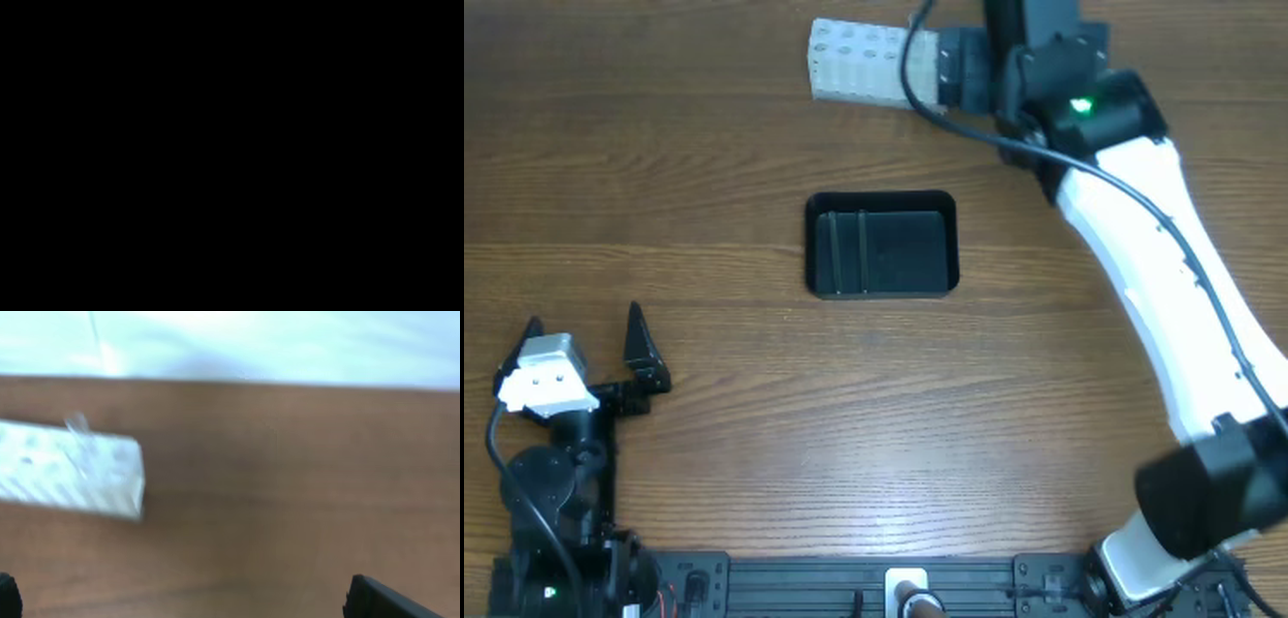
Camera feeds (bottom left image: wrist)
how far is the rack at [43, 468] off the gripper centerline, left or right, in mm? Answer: Left: 141 millimeters
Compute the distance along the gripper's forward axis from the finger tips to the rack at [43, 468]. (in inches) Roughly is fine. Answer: 8 inches
